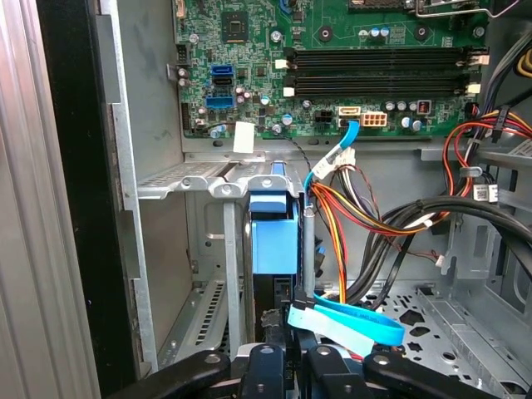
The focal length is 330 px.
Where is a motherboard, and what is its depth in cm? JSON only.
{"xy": [296, 68], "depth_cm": 26.0}
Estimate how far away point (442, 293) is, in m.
0.317
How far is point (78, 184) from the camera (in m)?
0.133
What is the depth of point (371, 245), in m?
0.264
